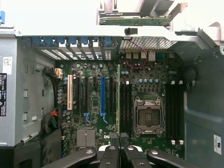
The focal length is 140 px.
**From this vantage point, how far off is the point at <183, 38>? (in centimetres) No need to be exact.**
22

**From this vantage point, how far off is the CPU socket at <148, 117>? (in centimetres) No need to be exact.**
35

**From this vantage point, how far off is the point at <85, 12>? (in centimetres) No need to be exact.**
38

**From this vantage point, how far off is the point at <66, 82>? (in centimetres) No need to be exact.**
35

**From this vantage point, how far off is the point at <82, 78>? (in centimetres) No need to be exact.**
35

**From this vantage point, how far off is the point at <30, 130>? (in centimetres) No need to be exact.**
24

